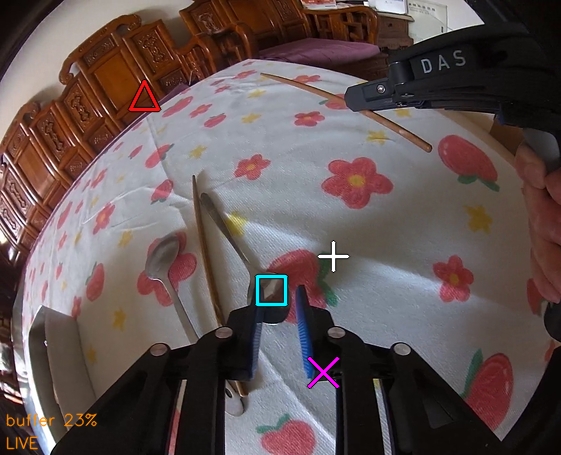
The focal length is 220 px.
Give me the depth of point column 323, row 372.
About 0.065 m
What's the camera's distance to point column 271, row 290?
About 0.125 m
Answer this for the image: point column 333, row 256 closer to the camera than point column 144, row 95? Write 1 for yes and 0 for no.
1
